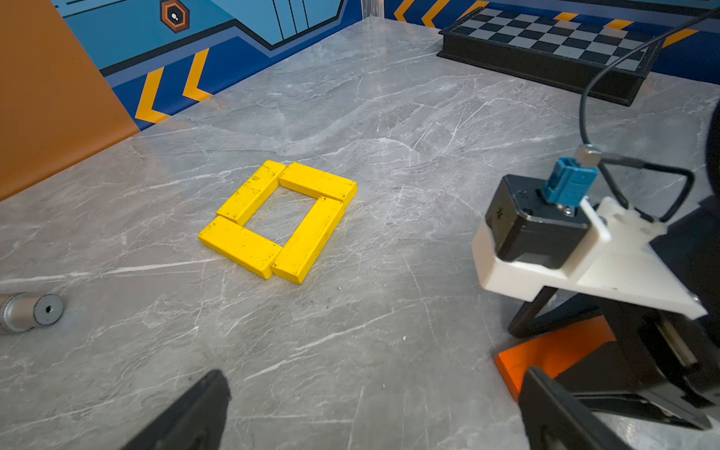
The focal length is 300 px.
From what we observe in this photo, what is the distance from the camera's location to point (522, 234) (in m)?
0.124

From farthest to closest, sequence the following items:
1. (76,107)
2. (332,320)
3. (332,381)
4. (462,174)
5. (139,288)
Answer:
(76,107) > (462,174) > (139,288) > (332,320) > (332,381)

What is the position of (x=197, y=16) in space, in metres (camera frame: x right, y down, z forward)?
(-0.272, -0.328, 0.510)

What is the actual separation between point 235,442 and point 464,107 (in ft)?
1.471

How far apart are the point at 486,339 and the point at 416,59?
496 millimetres

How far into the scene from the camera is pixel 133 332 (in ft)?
0.900

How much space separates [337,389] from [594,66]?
20.06 inches

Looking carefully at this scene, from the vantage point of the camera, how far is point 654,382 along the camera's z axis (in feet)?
0.417

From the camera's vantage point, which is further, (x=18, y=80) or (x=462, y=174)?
(x=18, y=80)

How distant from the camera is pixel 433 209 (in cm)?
32.4

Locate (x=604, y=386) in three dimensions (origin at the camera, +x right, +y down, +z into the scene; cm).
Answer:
(12.3, 7.5, 14.7)

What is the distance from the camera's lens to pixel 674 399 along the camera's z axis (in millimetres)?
131

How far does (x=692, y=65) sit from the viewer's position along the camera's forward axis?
44.6cm

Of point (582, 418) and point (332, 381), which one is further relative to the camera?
point (332, 381)

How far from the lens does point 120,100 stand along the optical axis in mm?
487

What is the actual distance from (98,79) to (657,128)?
78.1 centimetres

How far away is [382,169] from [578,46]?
0.378 metres

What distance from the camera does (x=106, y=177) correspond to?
1.372 feet

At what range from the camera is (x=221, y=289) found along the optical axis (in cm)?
29.1

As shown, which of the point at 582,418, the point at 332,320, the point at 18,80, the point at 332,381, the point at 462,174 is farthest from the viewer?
the point at 18,80

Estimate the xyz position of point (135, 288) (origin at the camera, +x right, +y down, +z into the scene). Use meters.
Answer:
(-0.213, 0.056, 0.303)

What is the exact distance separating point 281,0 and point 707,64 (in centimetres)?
74.6

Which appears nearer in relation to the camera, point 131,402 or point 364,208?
point 131,402
